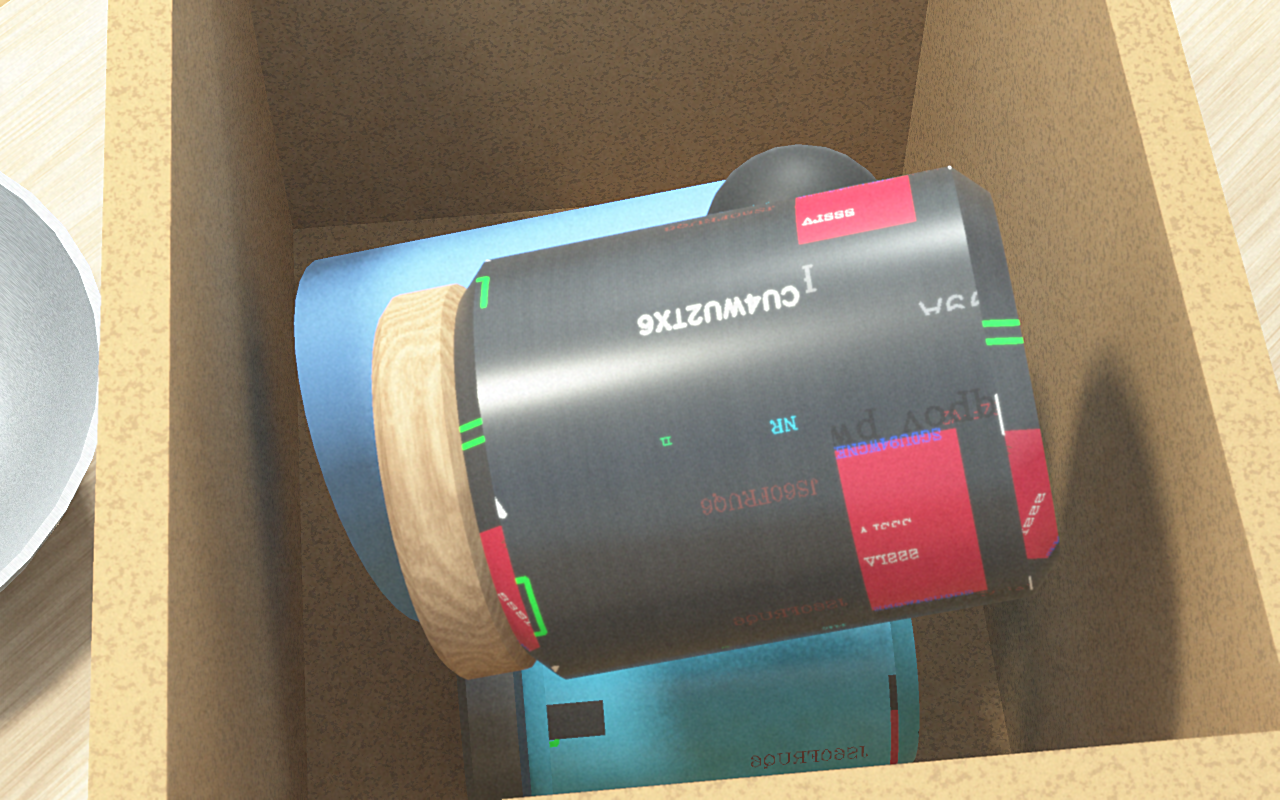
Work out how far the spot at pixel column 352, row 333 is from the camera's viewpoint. 0.534 m
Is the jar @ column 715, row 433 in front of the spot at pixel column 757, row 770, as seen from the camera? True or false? true
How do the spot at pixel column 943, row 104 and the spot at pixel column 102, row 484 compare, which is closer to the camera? the spot at pixel column 102, row 484
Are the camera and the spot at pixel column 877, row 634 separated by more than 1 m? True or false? false
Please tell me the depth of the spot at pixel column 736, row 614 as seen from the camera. 0.430 m
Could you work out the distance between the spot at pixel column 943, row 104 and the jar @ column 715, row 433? 0.251 m
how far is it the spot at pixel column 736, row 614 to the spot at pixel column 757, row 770 0.155 m
